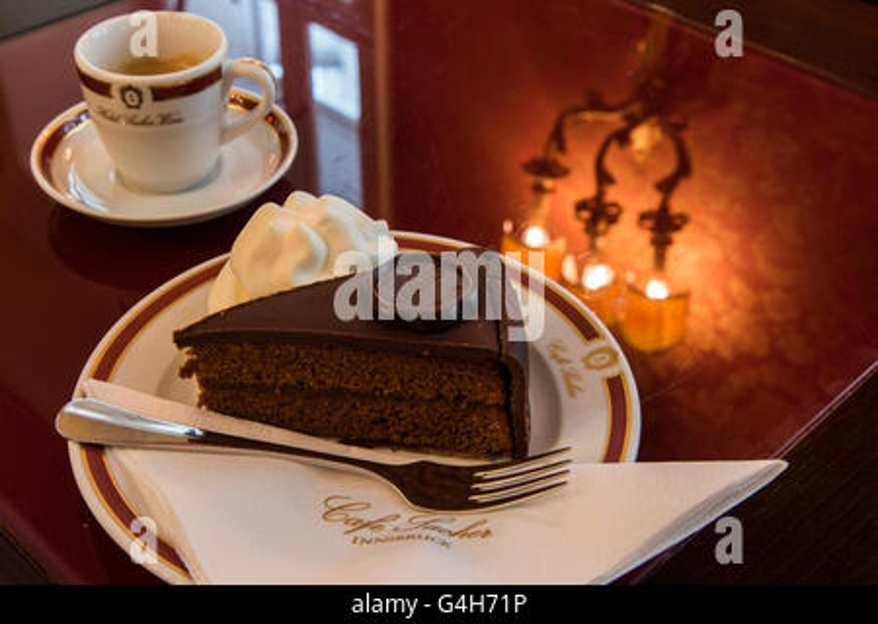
- Give me a length estimate for the coffee saucer at 119,203. Give it in centimeters. No need to be exact. Digits only.
= 11
- Give me a length estimate for the plate with gold rim at 557,389. Give it in centimeters. No need to be exact. Digits only.
= 20
- Give me a length estimate for the silver fork at 399,476. Give it in centimeters. No need to be exact. Digits only.
= 17
- Give me a length estimate for the slice of chocolate cake at 373,359. Give it in centimeters. No need to be exact. Digits only.
= 12
- Does the espresso cup at 164,98 fit in 4cm of space side to side?
= no
- Not the length, the width: how wide is the slice of chocolate cake at 373,359? Give it in centimeters. No need to be exact. Digits only.
= 6
- Find the real distance, not the image one, between the silver fork at 399,476 and the coffee saucer at 119,203. Give it in centimeters. No need to be exact. Digits only.
= 19
